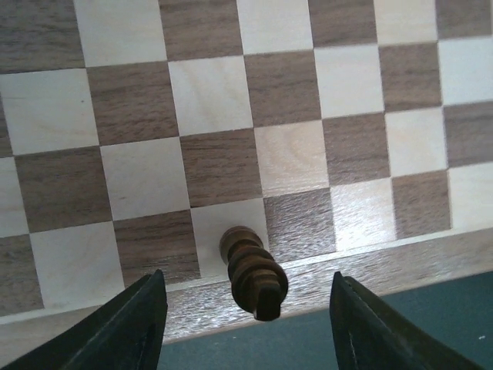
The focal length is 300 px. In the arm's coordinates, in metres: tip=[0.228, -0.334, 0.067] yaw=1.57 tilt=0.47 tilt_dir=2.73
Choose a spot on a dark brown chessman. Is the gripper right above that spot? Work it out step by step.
Dark brown chessman: pixel (259, 280)
Spot straight below the gripper: (249, 291)
Gap right in the picture ≈ -0.001 m
Gap up in the picture ≈ 0.010 m
Picture right, in the arm's axes = (cos(yaw), sin(yaw)) = (cos(1.57), sin(1.57)) = (0.001, 1.000)
Picture up, in the arm's axes = (-sin(yaw), cos(yaw)) = (-1.000, 0.001)
Move = gap right × picture right + gap up × picture up = -0.001 × (0.001, 1.000) + 0.010 × (-1.000, 0.001) = (-0.010, -0.001) m
Target = tip + move = (0.228, -0.334) + (-0.010, -0.001) = (0.218, -0.335) m
Length of the move = √((-0.010)² + (-0.001)²) = 0.010 m
Lined up (within 0.02 m)? 0.010 < 0.02, so yes
